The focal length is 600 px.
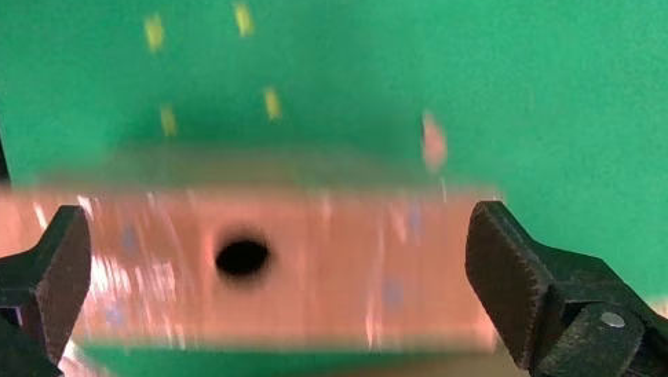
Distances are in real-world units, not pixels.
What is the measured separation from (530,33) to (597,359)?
1.213ft

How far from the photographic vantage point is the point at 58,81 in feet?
1.31

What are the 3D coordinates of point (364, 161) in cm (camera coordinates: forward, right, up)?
(43.3, 1.9, 1.9)

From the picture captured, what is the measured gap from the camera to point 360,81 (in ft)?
1.39

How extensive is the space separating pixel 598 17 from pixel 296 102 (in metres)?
0.21

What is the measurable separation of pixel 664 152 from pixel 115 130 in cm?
38.6

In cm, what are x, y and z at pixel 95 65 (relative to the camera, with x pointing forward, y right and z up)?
(40.2, -16.7, 8.7)

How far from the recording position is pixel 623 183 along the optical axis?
456mm

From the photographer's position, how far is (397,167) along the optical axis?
437 mm

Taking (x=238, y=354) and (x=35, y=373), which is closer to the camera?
(x=35, y=373)

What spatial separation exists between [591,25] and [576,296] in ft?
1.20

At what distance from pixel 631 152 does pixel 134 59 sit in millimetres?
353

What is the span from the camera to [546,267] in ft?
0.41

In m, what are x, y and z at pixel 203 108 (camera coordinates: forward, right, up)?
(0.415, -0.093, 0.057)

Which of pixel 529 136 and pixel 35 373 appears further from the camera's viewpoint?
pixel 529 136

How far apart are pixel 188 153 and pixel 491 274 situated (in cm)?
31.1

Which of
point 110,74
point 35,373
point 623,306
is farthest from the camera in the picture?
point 110,74

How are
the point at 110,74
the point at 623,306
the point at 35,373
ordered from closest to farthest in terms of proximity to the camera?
1. the point at 35,373
2. the point at 623,306
3. the point at 110,74

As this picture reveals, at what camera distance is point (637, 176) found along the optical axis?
0.46 m

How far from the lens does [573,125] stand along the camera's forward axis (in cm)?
44.5

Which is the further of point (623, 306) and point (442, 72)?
point (442, 72)

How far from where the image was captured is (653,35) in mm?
440

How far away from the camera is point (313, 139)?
42.6 centimetres
